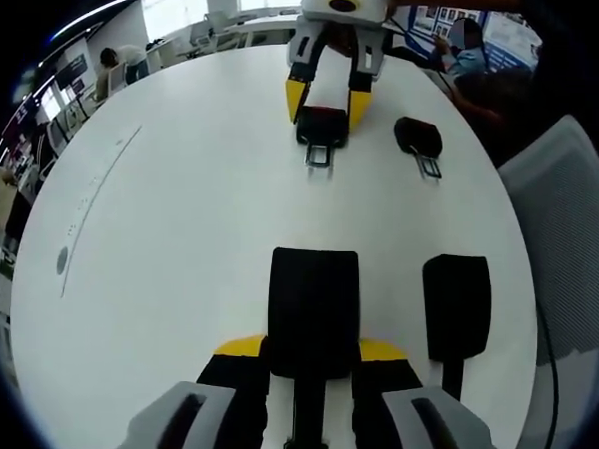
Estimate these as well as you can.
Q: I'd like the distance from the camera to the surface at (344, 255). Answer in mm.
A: 116
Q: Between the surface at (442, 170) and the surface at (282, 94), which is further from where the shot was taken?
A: surface at (282, 94)
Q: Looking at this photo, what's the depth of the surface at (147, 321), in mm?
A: 123
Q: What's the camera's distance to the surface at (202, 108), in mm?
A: 256
